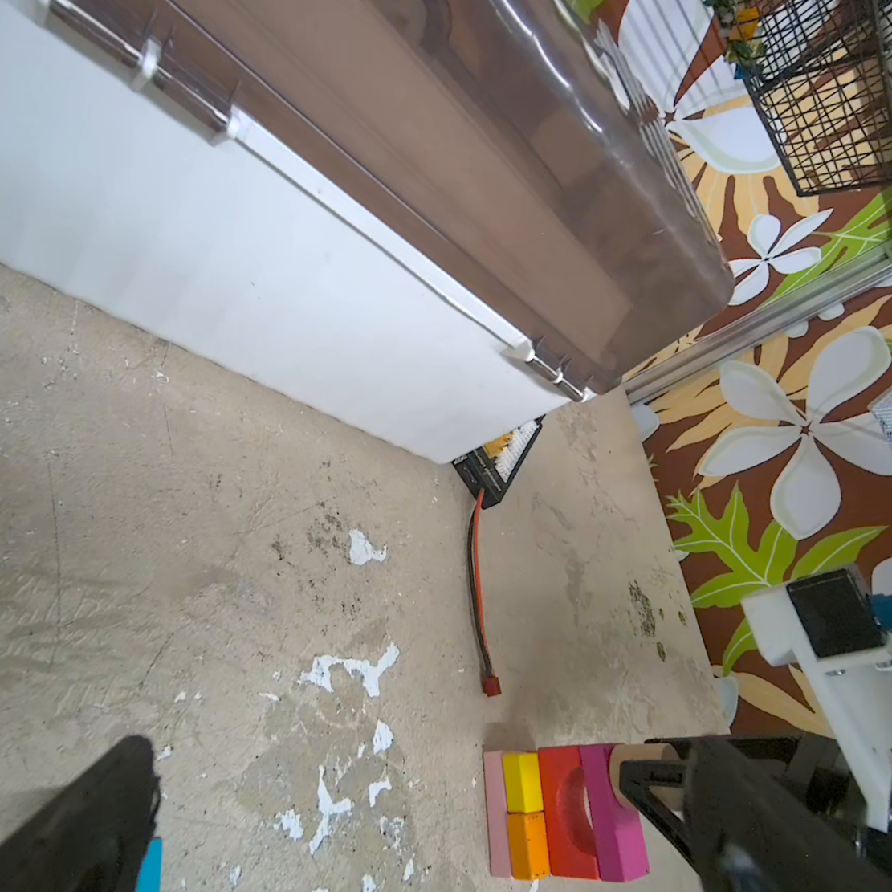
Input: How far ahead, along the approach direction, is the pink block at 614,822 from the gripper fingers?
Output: The pink block at 614,822 is 11.4 cm ahead.
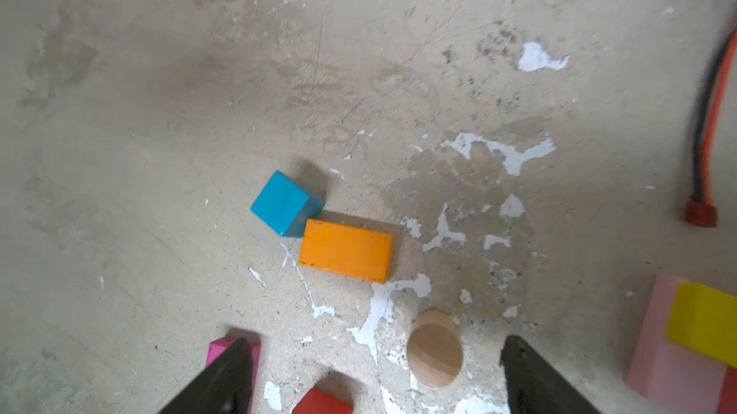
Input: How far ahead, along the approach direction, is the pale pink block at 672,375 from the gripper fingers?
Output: The pale pink block at 672,375 is 2.6 cm ahead.
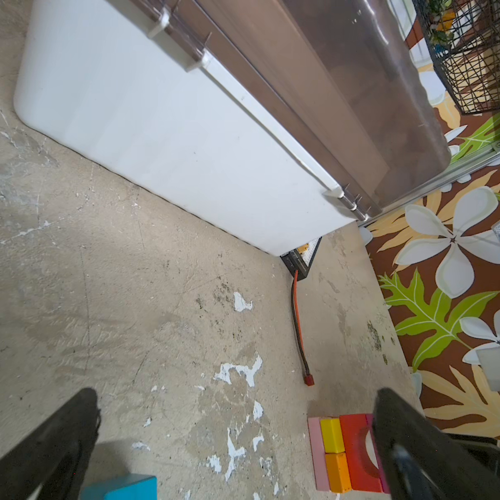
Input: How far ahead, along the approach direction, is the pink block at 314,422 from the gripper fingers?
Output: The pink block at 314,422 is 13.0 cm ahead.
